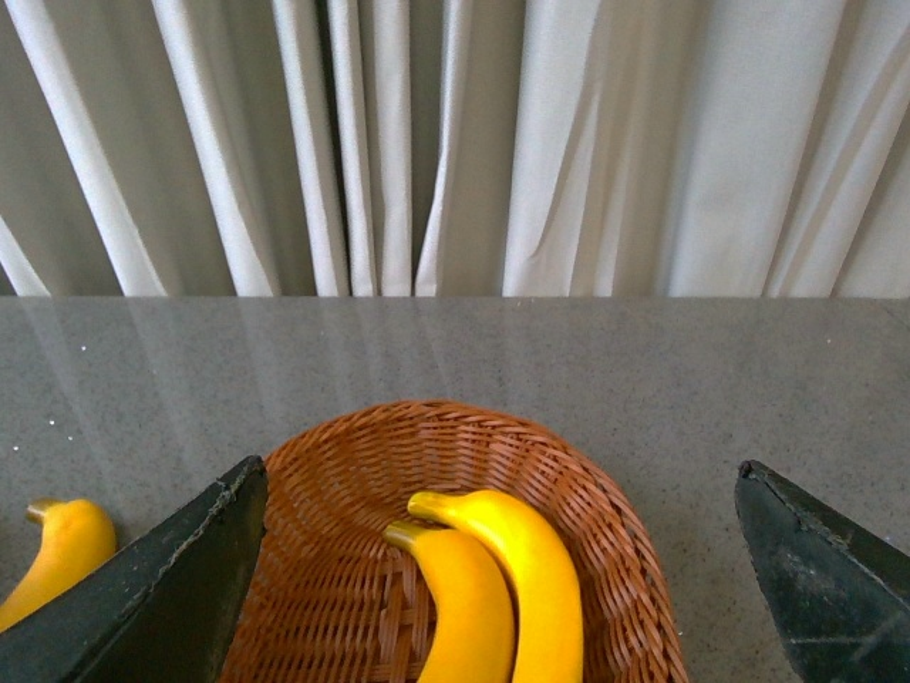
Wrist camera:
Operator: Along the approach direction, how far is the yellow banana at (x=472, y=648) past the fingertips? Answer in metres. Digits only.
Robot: 0.076
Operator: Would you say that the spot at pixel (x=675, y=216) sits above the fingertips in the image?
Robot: yes
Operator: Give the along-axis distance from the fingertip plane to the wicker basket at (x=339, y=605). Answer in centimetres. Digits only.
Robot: 12.7
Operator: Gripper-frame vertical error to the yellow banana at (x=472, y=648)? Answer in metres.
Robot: 0.174 down
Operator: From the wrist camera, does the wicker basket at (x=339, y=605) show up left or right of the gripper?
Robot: left
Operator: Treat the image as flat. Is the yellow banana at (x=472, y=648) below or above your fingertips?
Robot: below
